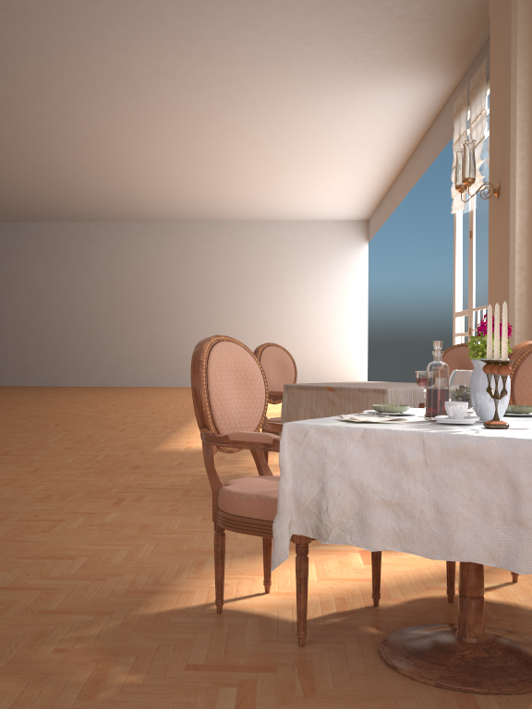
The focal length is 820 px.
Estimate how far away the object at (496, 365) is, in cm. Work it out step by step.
Edges: (495, 304), (499, 429)
Actual size ≈ 31.7 cm
Size in pixels = √((499 − 495)² + (429 − 304)²) = 125 px
Depth = focal length × actual size ÷ size in pixels = 820 × 31.7 ÷ 125 = 208.0 cm
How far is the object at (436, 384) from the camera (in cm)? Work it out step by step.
Edges: (437, 340), (434, 418)
Actual size ≈ 22.1 cm
Size in pixels = √((437 − 434)² + (418 − 340)²) = 78 px
Depth = focal length × actual size ÷ size in pixels = 820 × 22.1 ÷ 78 = 232.3 cm
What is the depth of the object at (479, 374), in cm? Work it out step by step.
Edges: (490, 305), (489, 421)
Actual size ≈ 32.2 cm
Size in pixels = √((490 − 489)² + (421 − 305)²) = 116 px
Depth = focal length × actual size ÷ size in pixels = 820 × 32.2 ÷ 116 = 227.6 cm
